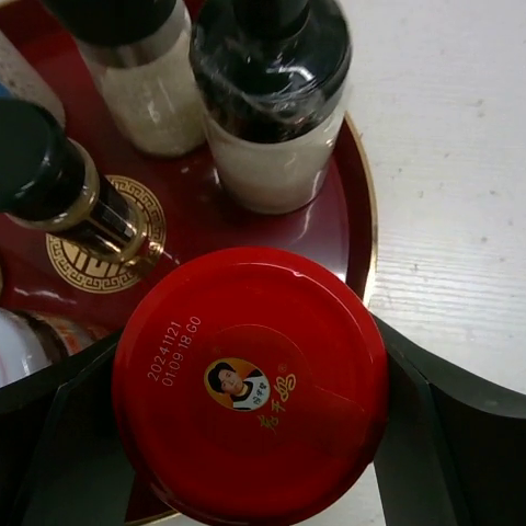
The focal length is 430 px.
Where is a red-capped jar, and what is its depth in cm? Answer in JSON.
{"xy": [250, 377], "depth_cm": 9.9}
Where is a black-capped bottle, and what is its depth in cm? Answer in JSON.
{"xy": [270, 59], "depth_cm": 14.0}
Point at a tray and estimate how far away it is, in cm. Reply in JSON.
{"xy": [332, 230], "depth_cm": 24.7}
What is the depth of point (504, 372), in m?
0.235
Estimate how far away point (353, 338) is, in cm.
10.0
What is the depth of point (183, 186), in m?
0.254
